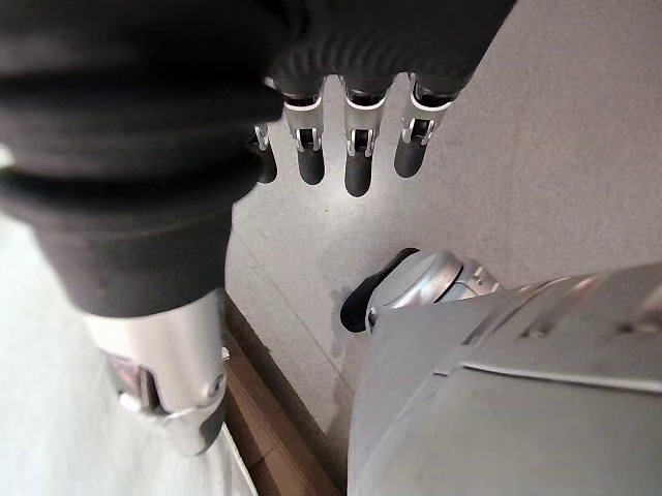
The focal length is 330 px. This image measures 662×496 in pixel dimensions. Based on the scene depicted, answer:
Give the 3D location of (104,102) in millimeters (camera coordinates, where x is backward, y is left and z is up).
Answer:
(-46, 30, 23)

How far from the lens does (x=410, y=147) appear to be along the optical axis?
161 mm

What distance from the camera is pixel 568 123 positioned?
569 mm

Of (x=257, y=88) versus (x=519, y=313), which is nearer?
(x=257, y=88)

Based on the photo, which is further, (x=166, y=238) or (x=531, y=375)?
(x=531, y=375)

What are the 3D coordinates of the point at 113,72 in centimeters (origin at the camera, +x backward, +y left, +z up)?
(-4.6, 2.8, 2.7)

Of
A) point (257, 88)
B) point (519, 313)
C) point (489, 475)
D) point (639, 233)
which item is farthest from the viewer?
point (639, 233)

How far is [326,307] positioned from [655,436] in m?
0.599

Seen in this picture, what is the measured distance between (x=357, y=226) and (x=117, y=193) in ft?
1.958

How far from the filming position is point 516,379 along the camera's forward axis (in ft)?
0.363

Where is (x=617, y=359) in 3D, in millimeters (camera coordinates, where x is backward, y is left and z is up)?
(-88, -82, -26)

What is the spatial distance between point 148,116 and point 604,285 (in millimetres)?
147

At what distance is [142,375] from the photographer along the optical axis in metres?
0.100

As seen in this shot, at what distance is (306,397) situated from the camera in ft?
2.292

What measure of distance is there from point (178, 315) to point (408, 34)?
0.294 feet

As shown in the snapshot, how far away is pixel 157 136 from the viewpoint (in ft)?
0.169

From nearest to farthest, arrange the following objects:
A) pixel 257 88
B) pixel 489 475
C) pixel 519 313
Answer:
pixel 257 88 < pixel 489 475 < pixel 519 313

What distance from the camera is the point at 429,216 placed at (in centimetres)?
61.9

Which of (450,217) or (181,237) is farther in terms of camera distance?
(450,217)

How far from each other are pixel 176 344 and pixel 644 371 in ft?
0.408

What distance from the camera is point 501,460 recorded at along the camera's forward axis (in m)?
0.094

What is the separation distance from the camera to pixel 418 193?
61.8 centimetres

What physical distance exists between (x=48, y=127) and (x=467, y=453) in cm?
13.4
